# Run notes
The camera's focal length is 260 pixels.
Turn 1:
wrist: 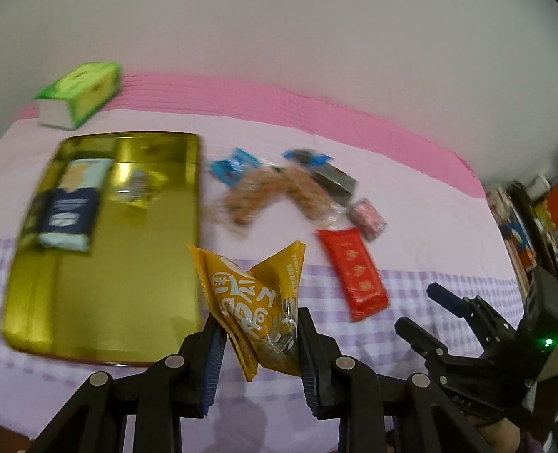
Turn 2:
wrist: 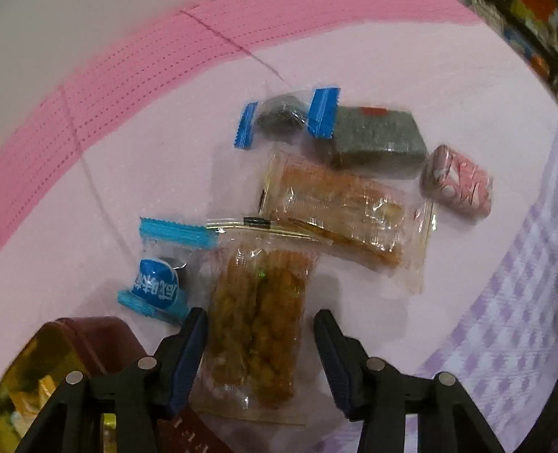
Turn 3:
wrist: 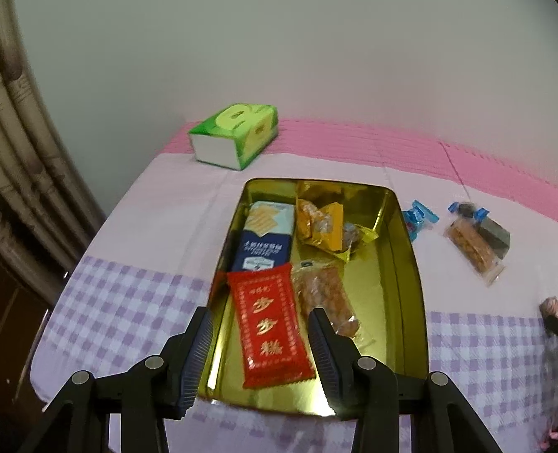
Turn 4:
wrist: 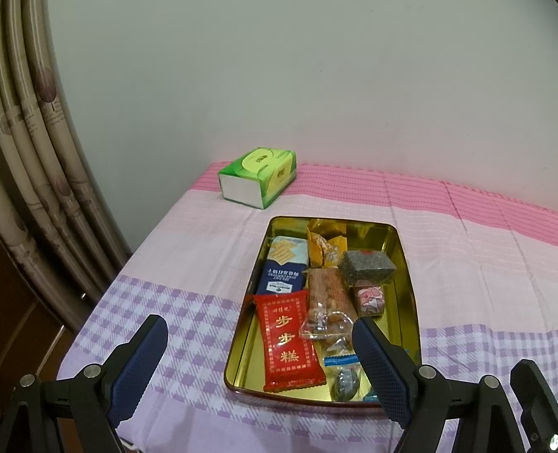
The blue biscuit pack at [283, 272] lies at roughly 12.4 inches from the camera.
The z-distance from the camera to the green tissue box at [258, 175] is 16.7 inches.
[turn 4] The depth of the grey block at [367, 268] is 10.3 inches.
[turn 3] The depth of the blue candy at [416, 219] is 11.1 inches.
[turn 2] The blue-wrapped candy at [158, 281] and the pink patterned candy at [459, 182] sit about 6.5 inches from each other.
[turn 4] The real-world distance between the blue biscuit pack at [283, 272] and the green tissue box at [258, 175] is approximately 7.2 inches.
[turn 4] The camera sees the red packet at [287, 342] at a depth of 9.3 inches.
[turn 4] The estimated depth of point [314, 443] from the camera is 6.6 inches.
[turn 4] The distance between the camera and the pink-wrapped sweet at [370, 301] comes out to 10.4 inches.
